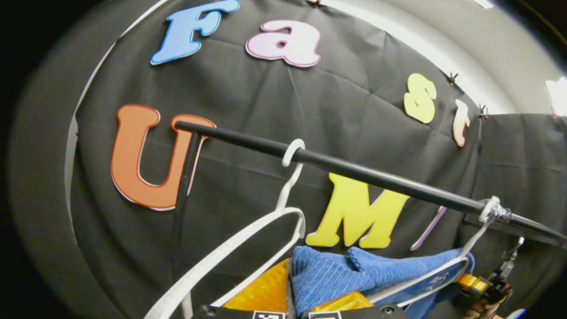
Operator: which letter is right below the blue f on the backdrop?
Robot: the orange u
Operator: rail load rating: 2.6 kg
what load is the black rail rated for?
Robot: 2.6 kg
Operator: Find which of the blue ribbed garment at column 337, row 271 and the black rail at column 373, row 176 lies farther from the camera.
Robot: My answer is the black rail.
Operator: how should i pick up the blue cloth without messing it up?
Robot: grip it gently by a thick fold and lift slowly so it doesn't stretch or snag.
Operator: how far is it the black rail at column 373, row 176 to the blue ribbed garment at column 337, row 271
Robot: ~10.1 cm
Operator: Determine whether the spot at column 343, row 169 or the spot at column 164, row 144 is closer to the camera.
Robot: I'd say the spot at column 343, row 169.
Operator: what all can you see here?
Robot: colourful letters on a black backdrop, a black rail, white hangers, and some blue and yellow fabric.
